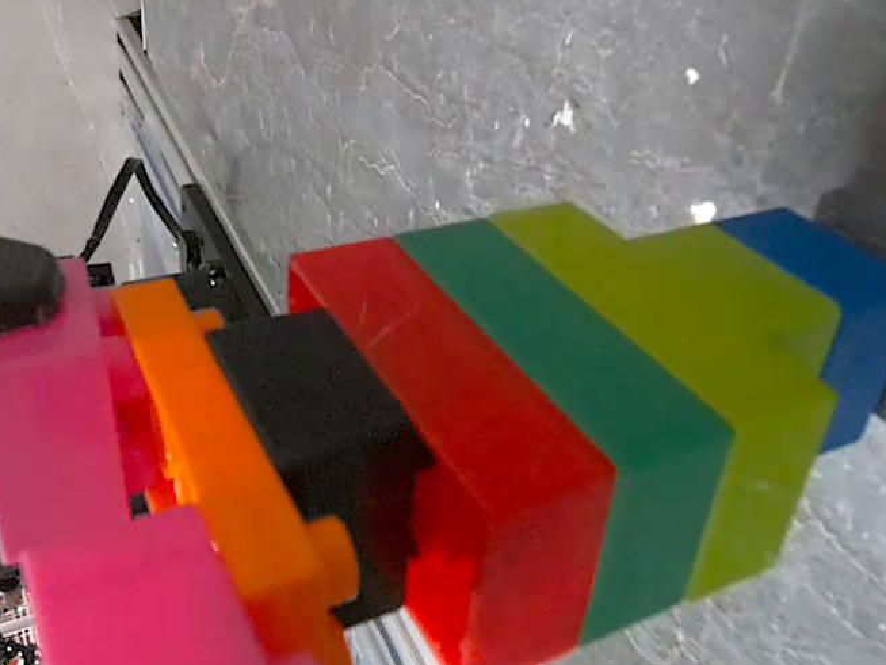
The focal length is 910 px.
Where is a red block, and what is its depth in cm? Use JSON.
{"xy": [519, 482], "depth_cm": 12.1}
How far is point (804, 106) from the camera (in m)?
0.176
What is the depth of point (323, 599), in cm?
10.8
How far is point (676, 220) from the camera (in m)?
0.213
